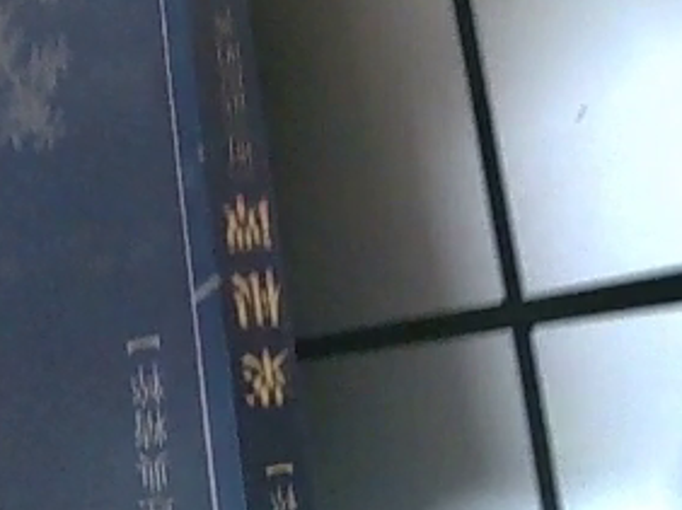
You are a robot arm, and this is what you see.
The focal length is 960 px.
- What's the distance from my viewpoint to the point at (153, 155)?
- 0.115 metres
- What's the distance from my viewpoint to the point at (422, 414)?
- 0.145 metres
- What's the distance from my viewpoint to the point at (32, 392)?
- 0.113 metres
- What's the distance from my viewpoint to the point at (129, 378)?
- 0.110 metres
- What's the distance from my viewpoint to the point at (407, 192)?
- 0.144 metres
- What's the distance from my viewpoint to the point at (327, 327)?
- 0.167 metres
